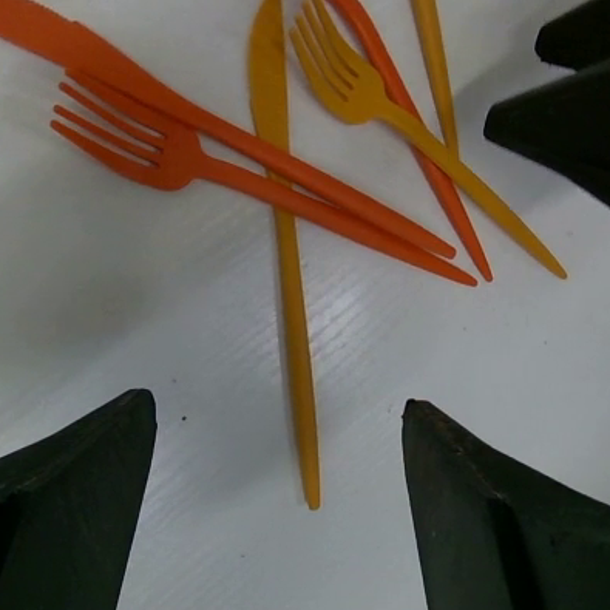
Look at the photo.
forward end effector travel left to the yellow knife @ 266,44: 0.12 m
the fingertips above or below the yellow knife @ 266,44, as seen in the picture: below
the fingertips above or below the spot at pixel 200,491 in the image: above
